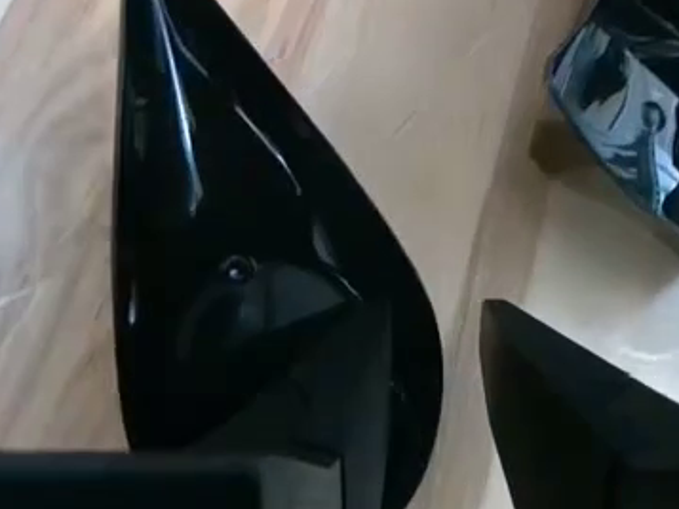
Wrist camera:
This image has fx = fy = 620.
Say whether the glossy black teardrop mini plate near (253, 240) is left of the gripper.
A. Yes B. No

A

